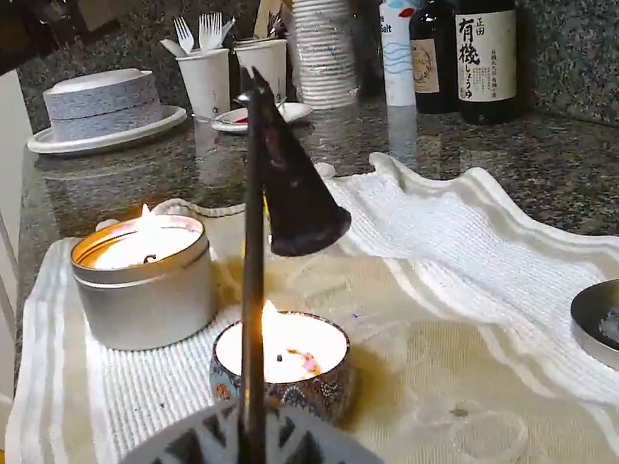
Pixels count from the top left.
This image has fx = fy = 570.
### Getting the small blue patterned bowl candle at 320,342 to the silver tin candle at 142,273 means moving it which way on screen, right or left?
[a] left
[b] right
[a] left

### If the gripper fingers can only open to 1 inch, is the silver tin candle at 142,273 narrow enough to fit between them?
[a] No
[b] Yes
[a] No

